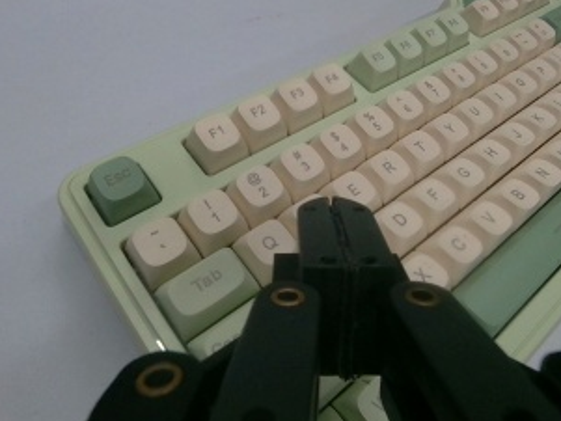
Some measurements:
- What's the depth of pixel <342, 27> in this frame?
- approximately 26.4 centimeters
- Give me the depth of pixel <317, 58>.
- approximately 24.2 centimeters
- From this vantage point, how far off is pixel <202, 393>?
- approximately 5.8 centimeters
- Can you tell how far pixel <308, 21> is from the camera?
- approximately 26.5 centimeters
